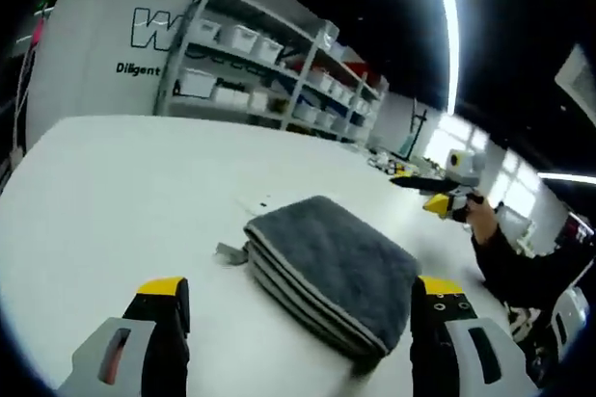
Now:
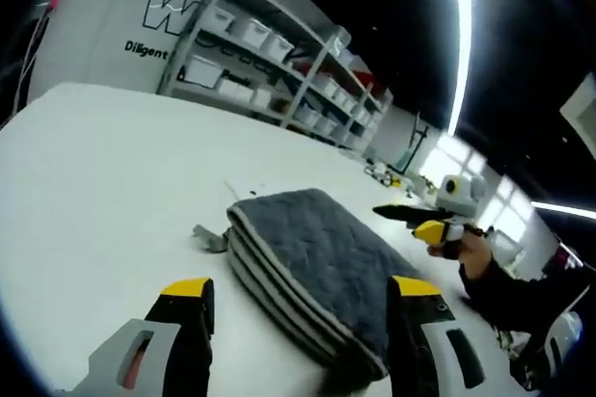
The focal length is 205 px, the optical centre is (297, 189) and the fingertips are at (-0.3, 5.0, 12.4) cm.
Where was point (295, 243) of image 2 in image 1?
[304, 250]
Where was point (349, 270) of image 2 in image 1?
[351, 268]
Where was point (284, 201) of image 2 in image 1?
[291, 213]
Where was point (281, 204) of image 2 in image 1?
[289, 217]
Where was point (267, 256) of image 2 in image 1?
[282, 263]
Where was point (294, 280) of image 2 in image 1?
[306, 281]
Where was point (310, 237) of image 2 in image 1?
[316, 243]
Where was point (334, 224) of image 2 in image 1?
[337, 228]
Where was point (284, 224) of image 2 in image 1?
[293, 235]
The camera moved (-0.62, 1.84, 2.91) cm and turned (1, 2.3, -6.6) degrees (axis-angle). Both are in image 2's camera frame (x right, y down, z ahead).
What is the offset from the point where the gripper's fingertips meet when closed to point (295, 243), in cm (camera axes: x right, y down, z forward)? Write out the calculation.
Same point in image 1: (304, 250)
Lens distortion: small
Corrected for the turn = (304, 250) rotated by (-1, -2.3, 6.6) degrees = (288, 254)
Shift in y = 254 - 243 = 11 px
Pixels from centre = 254 - 189 = 65 px
Depth = (focal length × move down - pixels from centre × move ahead) / shift = (205 × 1.84 - 65 × 2.91) / 11 = (377.2 - 189.15) / 11 = 188.05 / 11 = 17.1 cm
Right of the camera = (x - centre x) × depth / focal length = (295 - 297) × 17.1 / 205 = -0.2 cm
Down from the camera = (y - centre y) × depth / focal length = (243 - 189) × 17.1 / 205 = 4.5 cm
From the fingertips = (right, down, depth) - fingertips = (-0.2, 4.5, 17.1) - (-0.3, 5.0, 12.4) = (0.1, -0.5, 4.7) cm
Between the fingers? no
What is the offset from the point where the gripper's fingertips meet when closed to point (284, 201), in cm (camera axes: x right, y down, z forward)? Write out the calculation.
Same point in image 1: (291, 213)
Lens distortion: small
Corrected for the turn = (291, 213) rotated by (-1, -2.3, 6.6) degrees = (280, 215)
Shift in y = 215 - 201 = 14 px
Pixels from centre = 215 - 189 = 26 px
Depth = (focal length × move down - pixels from centre × move ahead) / shift = (205 × 1.84 - 26 × 2.91) / 14 = (377.2 - 75.66) / 14 = 301.54 / 14 = 21.5 cm
Right of the camera = (x - centre x) × depth / focal length = (284 - 297) × 21.5 / 205 = -1.4 cm
Down from the camera = (y - centre y) × depth / focal length = (201 - 189) × 21.5 / 205 = 1.3 cm
From the fingertips = (right, down, depth) - fingertips = (-1.4, 1.3, 21.5) - (-0.3, 5.0, 12.4) = (-1.1, -3.7, 9.1) cm
Between the fingers? no
